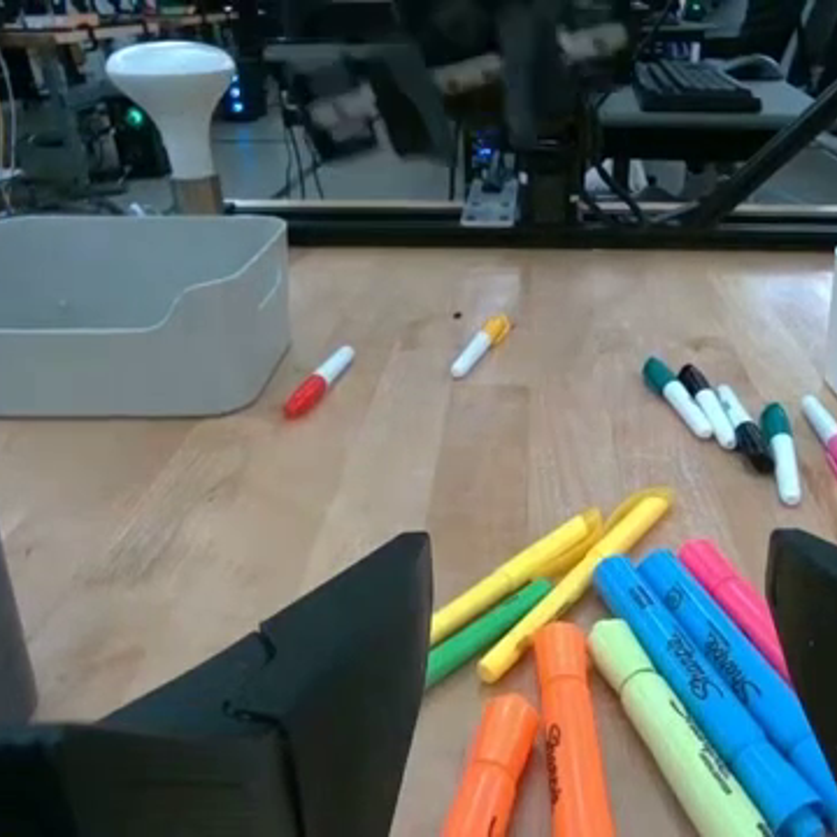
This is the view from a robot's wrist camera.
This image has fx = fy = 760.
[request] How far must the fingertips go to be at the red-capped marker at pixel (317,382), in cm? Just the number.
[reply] 37.5
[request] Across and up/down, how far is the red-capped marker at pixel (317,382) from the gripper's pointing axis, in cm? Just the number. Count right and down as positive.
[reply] (-13.7, 7.6)
